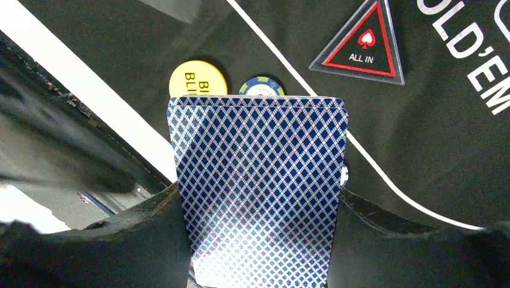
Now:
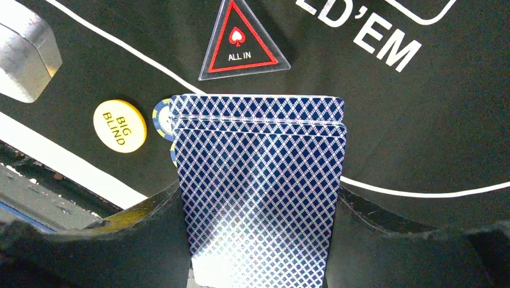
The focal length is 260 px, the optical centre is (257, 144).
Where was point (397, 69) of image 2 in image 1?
[493, 111]
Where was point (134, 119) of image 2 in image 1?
[219, 88]
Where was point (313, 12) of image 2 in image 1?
[444, 38]
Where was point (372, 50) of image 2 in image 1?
[479, 89]
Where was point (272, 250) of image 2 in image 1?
moved
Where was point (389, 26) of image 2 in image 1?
[504, 72]
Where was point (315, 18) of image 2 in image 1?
[443, 44]
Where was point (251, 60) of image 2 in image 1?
[371, 66]
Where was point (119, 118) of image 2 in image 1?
[202, 82]
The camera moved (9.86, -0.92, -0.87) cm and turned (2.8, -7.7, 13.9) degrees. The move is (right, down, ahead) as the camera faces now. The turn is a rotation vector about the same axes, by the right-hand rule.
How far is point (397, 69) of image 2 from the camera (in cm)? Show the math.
Same point in image 1: (493, 111)
Lens distortion: small
With the camera's turn undone = (493, 111) rotated by (-2.8, 7.7, -13.9) degrees = (546, 52)
Parallax in x = 546 - 397 = 149 px
Pixels from centre = 546 - 257 = 289 px
Depth = (focal length * move right - pixels from centre * move ahead) / parallax = (260 * 9.86 - 289 * (-0.87)) / 149 = (2563.6 - (-251.43)) / 149 = 2815.03 / 149 = 18.9 cm
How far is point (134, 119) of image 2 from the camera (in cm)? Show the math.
Same point in image 1: (219, 88)
Lens distortion: small
With the camera's turn undone = (219, 88) rotated by (-2.8, 7.7, -13.9) degrees = (244, 108)
Parallax in x = 244 - 134 = 110 px
Pixels from centre = 244 - 257 = -13 px
Depth = (focal length * move right - pixels from centre * move ahead) / parallax = (260 * 9.86 - (-13) * (-0.87)) / 110 = (2563.6 - 11.31) / 110 = 2552.29 / 110 = 23.2 cm
